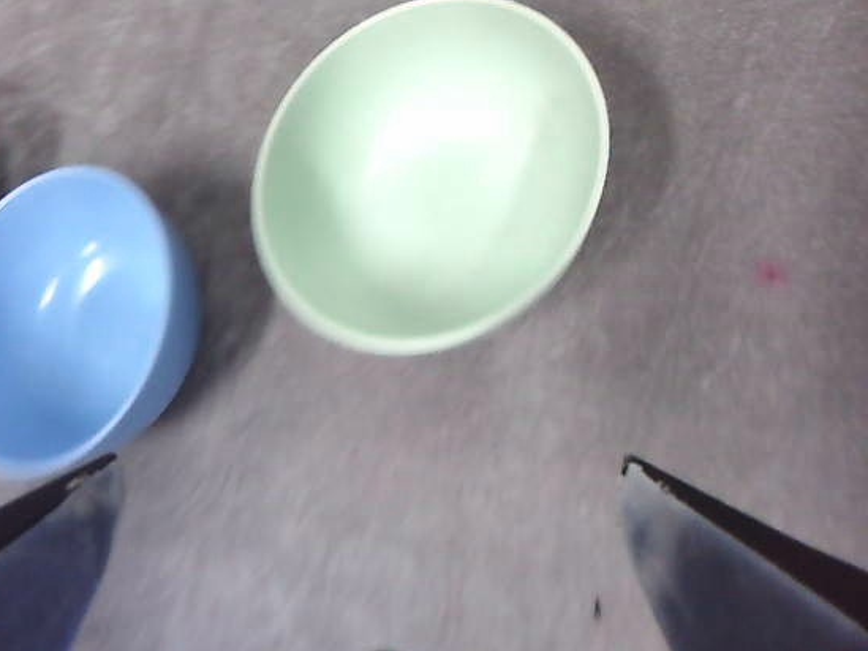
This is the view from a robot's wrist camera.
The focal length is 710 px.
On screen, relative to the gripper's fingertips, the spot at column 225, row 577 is lower.
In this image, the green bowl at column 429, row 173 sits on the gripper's right.
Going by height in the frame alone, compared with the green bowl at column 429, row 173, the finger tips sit lower.
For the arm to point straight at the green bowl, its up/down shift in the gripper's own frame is 2.5 centimetres up.
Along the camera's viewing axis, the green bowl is 31.7 centimetres out.
